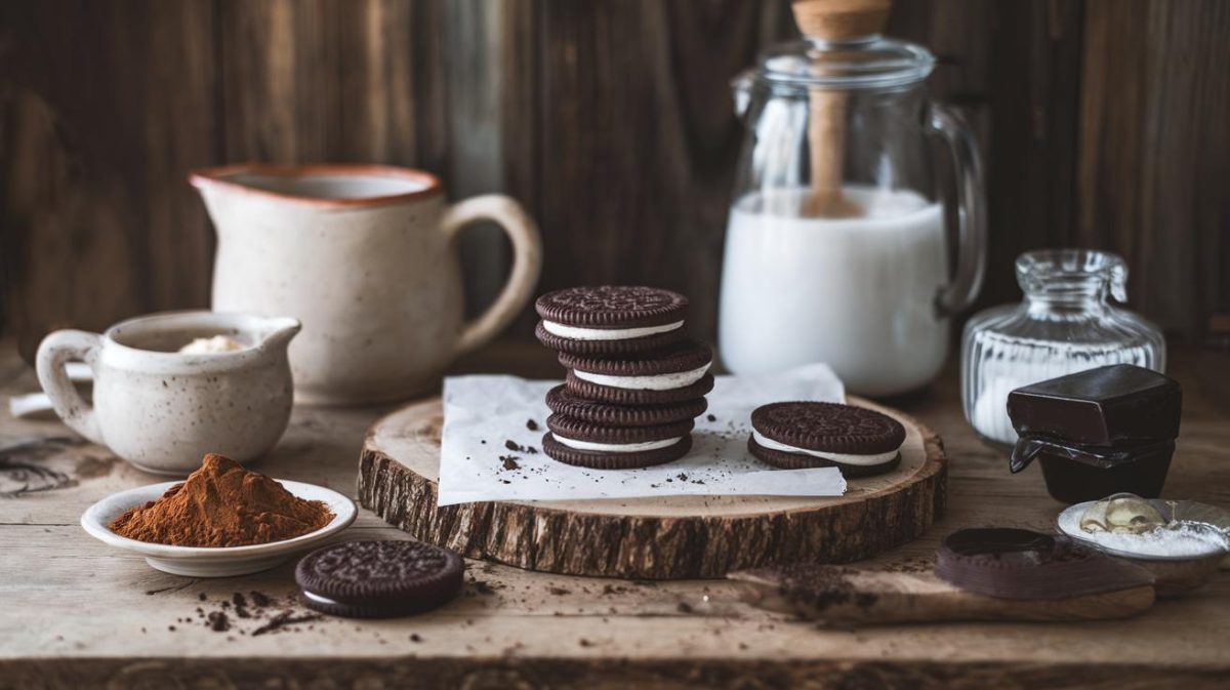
A gripper closing on the white ceramic pitcher @ 358,271 needs an opening of about 114 mm.
Side to side, the width of the glass milk jug is about 93 mm.
Straight-line distance, the glass jar with lid @ 1052,333 to the white parchment paper @ 546,479: 188 mm.
The overall length of the glass jar with lid @ 1052,333 works out to 67 mm.
The photo places the glass jar lid @ 845,63 at a depth of 741 mm.
